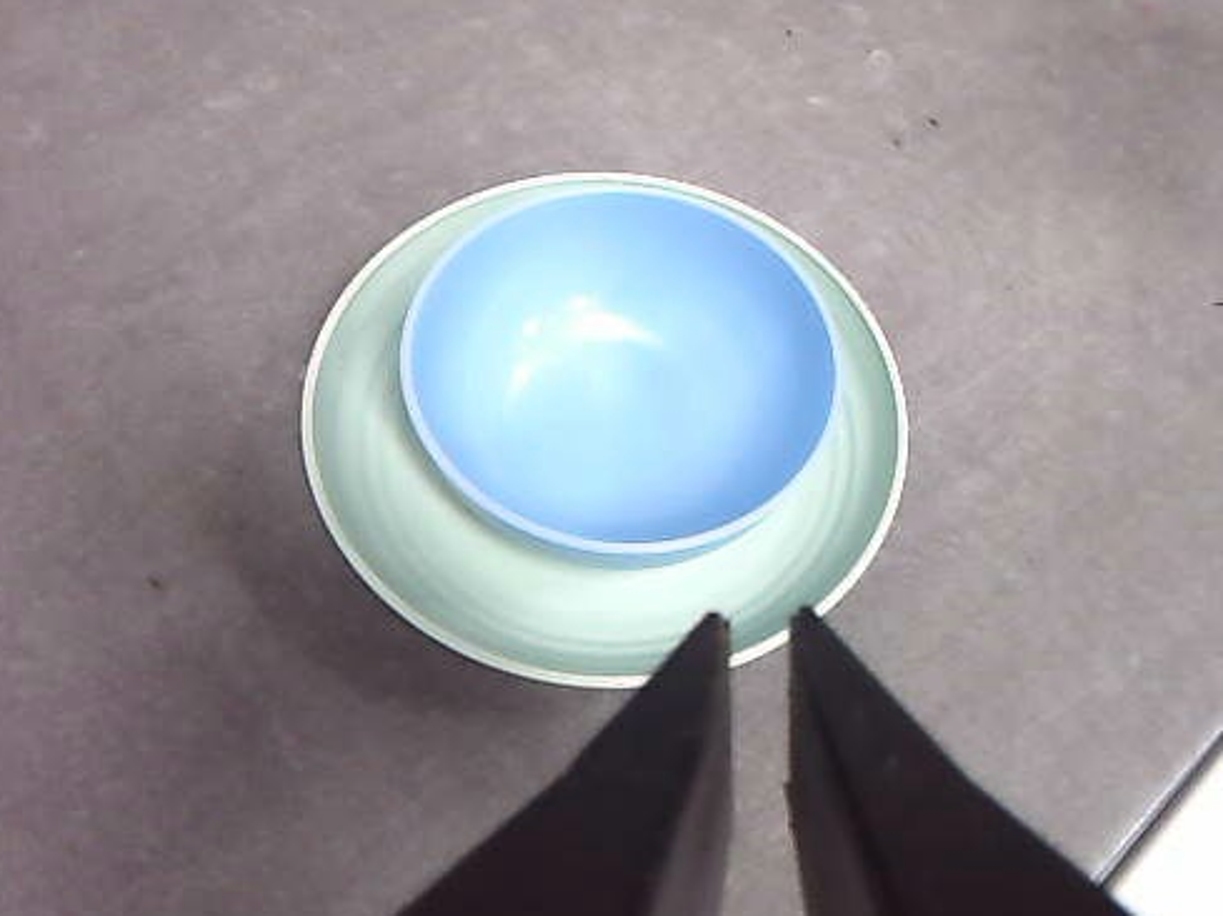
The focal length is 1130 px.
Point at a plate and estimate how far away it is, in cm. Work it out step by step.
Location: (856, 496)
Edges: (301, 431), (906, 431)
Span in the image = 906 - 301 = 605 px
Actual span ≈ 19.8 cm
Depth = focal length × actual span / span in the image = 1130 × 19.8 / 605 = 37.0 cm
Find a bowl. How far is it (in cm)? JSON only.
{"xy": [621, 369], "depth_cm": 40.7}
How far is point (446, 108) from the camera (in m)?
0.475
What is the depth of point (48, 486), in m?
0.359
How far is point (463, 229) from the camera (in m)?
0.416
